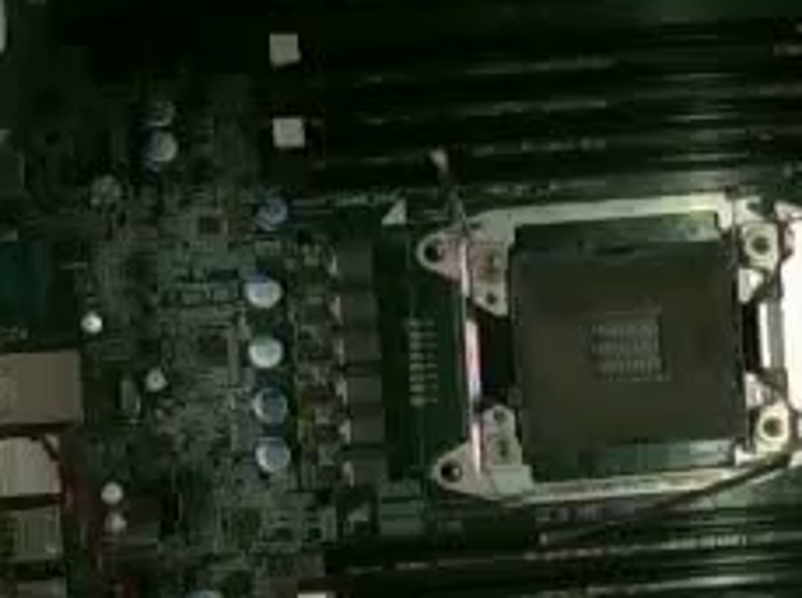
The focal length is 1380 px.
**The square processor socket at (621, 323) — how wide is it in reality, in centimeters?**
5.8

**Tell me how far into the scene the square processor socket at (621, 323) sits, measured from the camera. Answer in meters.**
0.352

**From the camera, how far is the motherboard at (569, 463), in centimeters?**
35.4

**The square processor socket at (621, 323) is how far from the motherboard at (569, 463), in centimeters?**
3.8

